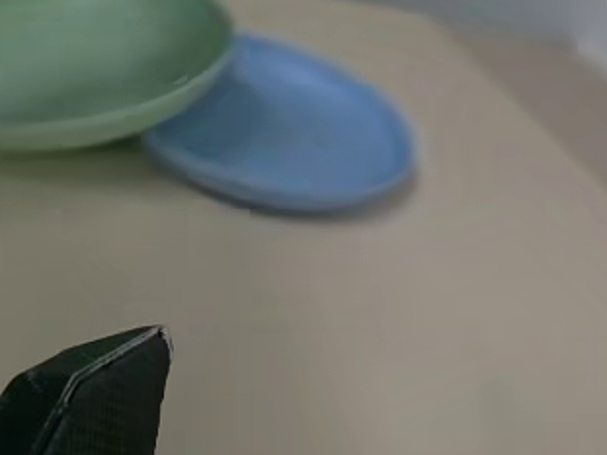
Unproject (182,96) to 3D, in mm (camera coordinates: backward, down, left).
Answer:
(-393, -64, 59)

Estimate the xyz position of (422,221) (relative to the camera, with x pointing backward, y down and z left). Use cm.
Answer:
(-46.8, -0.3, -7.3)

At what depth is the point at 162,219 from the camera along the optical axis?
0.40m

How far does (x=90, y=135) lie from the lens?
0.38 metres

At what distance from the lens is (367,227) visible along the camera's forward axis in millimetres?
446

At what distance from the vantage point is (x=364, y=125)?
525 millimetres

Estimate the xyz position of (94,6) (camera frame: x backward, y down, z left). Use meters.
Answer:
(-0.513, -0.138, 0.131)

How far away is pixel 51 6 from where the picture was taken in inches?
20.05

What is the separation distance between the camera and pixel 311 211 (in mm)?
441

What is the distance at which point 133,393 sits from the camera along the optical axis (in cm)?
8.8

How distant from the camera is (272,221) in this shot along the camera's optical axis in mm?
422

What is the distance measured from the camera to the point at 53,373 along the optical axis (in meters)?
0.08
